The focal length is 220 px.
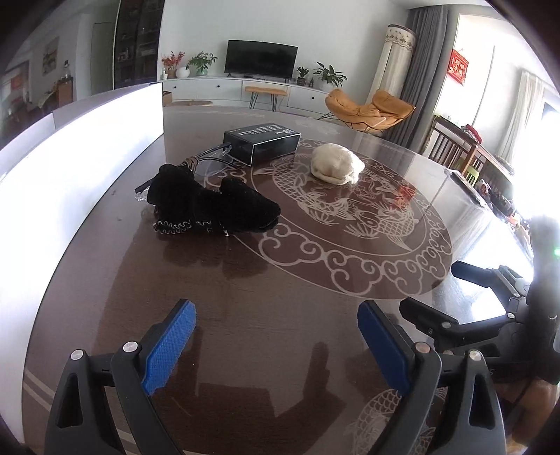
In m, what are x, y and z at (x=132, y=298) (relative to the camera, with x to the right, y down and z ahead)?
(-0.097, 0.038, 0.119)

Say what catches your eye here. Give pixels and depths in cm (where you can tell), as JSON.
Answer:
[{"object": "round brown table", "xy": [315, 315], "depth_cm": 13.8}, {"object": "black box", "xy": [263, 142], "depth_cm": 23.8}, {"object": "sorting box", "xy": [70, 158]}]

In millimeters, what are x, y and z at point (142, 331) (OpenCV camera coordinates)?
(-82, 55, 107)

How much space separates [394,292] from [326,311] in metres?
0.071

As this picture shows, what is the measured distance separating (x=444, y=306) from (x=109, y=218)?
0.339m

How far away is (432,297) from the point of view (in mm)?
163

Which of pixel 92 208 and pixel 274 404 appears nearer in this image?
pixel 274 404

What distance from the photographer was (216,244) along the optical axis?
16.4 cm

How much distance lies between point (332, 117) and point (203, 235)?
7.820 feet

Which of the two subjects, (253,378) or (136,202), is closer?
(253,378)

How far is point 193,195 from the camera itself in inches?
5.83

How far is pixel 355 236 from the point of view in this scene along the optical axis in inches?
7.87

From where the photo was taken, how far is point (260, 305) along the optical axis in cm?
13.6

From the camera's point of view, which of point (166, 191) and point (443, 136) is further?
point (443, 136)

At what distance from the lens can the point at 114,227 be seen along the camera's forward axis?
15.5 centimetres

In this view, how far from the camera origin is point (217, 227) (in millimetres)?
160

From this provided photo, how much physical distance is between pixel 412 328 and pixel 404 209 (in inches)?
7.17

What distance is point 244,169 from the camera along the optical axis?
249mm
